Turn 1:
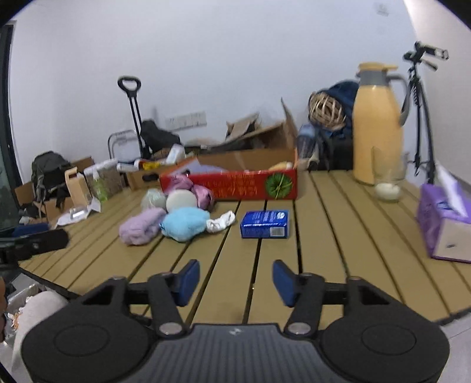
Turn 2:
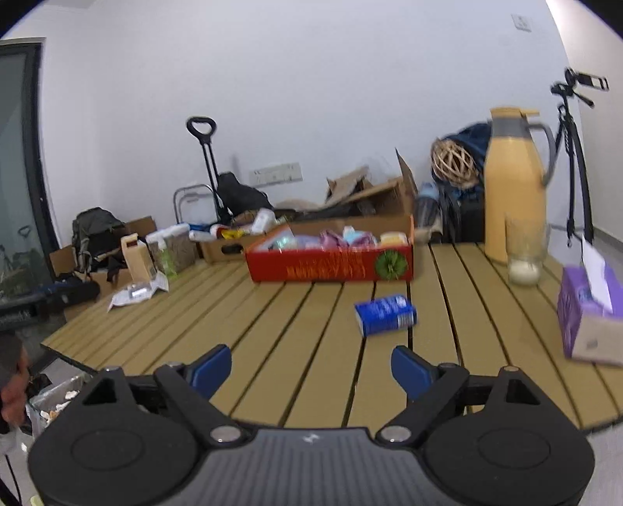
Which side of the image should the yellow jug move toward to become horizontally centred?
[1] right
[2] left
[2] left
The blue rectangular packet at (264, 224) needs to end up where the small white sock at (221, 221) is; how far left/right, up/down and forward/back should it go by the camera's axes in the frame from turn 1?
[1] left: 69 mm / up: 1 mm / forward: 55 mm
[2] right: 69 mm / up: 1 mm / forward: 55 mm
[1] left: 69 mm / up: 1 mm / forward: 55 mm
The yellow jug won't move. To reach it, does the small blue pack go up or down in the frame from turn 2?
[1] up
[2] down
[1] up
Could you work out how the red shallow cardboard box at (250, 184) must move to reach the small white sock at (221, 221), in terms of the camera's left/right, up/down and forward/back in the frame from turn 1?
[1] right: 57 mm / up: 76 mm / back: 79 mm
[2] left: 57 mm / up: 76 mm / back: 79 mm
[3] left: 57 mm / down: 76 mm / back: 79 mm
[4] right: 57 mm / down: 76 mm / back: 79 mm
[3] left: 57 mm / down: 76 mm / back: 79 mm
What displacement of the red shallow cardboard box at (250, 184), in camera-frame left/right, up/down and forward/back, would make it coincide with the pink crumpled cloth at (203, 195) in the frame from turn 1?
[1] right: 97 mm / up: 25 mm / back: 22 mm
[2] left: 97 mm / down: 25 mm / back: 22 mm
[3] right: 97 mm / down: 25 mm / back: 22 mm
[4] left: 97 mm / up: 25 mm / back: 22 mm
[2] left: 97 mm / down: 25 mm / back: 22 mm
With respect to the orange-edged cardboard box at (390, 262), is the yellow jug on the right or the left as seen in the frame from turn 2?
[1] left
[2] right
[2] right
